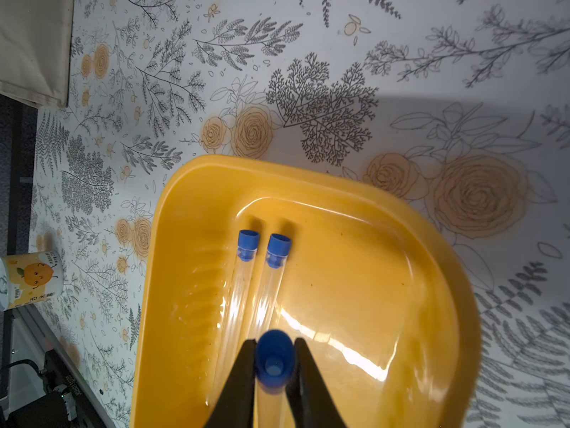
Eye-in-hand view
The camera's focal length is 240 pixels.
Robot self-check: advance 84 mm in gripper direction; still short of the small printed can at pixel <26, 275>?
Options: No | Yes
Yes
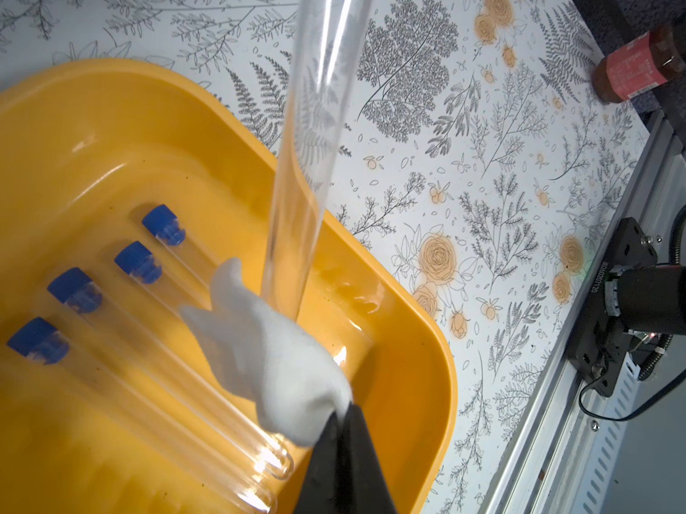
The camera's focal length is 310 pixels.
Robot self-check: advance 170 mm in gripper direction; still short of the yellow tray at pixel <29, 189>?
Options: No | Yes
No
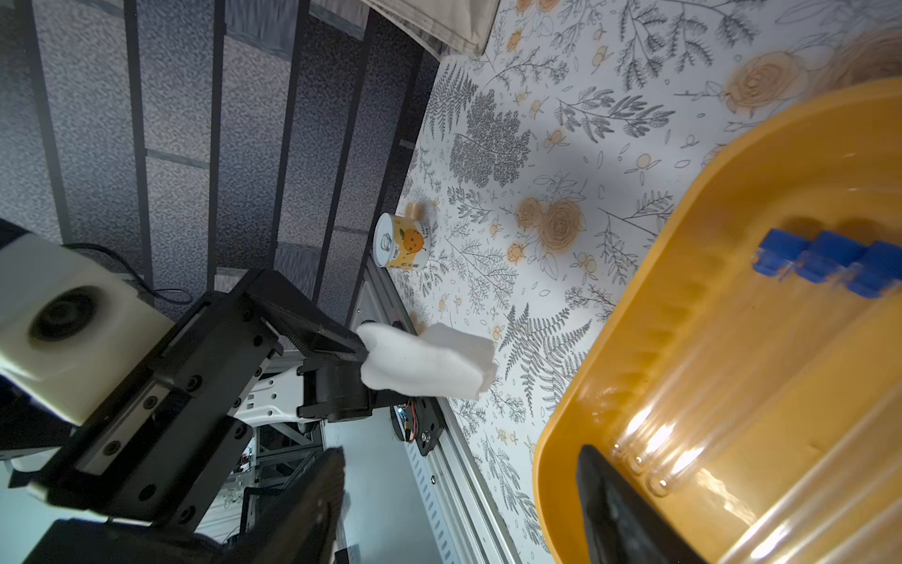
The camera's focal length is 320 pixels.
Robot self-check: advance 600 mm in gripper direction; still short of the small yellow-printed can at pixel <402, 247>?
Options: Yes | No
No
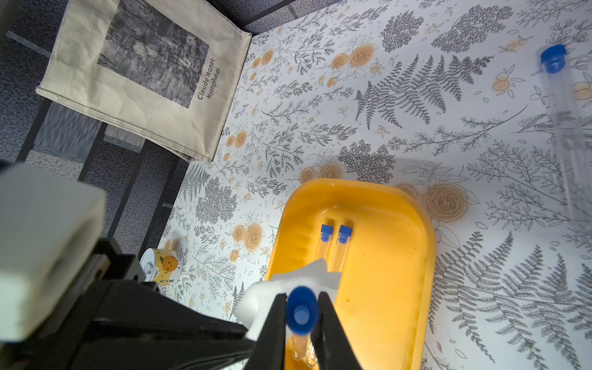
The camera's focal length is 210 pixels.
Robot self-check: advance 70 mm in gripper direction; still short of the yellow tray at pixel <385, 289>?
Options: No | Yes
Yes
